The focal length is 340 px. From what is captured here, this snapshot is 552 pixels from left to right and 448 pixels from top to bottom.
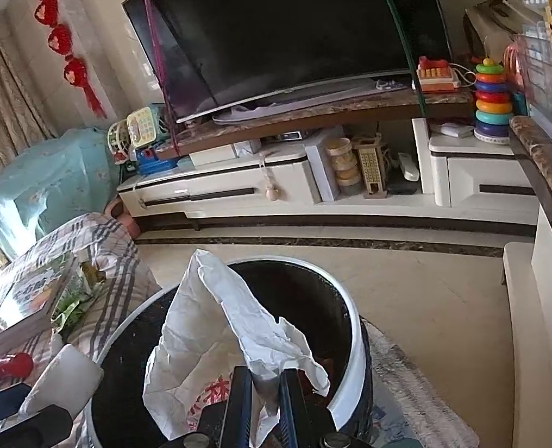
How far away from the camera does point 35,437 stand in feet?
0.30

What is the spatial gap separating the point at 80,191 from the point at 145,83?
69.0 cm

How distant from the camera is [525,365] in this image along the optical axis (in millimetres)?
437

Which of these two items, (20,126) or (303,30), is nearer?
(303,30)

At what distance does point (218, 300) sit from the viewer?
132 millimetres

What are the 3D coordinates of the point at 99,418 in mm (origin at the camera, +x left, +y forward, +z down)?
(119, 173, 125)

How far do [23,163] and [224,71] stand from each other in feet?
5.00

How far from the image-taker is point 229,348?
0.466 ft

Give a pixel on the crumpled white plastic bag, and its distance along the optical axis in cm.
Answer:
[211, 330], 14.3 cm

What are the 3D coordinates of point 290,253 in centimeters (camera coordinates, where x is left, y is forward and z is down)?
(-5.2, 116.8, 10.2)

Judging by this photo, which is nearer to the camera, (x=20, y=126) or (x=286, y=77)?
(x=286, y=77)

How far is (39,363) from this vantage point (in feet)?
0.94

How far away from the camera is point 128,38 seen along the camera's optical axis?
1.52 m

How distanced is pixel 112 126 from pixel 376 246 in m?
1.47

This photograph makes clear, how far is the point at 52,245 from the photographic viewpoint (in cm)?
59.8

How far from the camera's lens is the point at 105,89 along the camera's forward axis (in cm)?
166.2

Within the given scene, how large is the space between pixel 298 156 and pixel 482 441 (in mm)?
963

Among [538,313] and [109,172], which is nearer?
[538,313]
